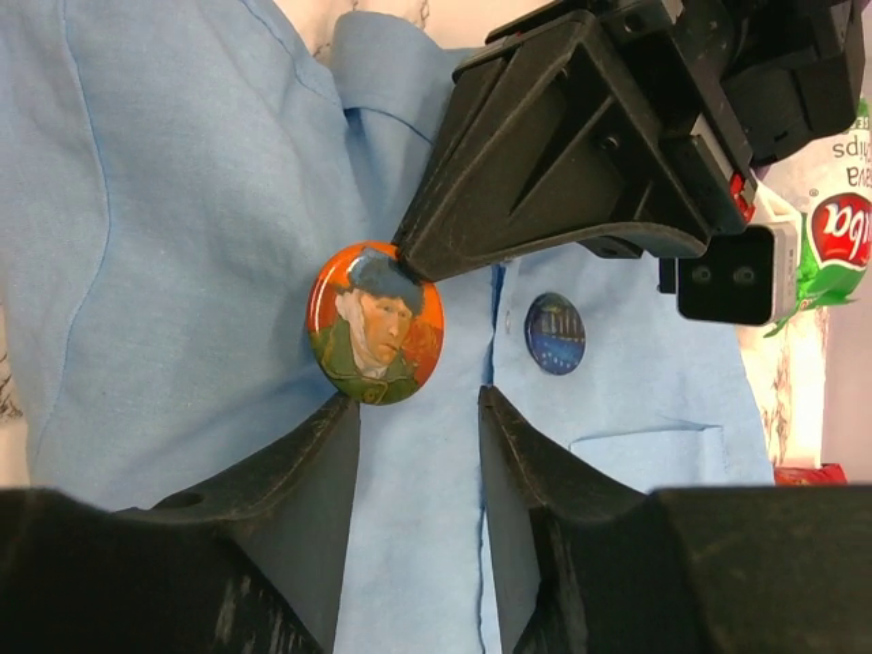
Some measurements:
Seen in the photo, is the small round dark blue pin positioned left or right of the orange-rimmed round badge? Right.
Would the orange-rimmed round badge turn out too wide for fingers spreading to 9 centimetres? No.
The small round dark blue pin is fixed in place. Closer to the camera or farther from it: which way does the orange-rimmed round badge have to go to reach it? Farther.
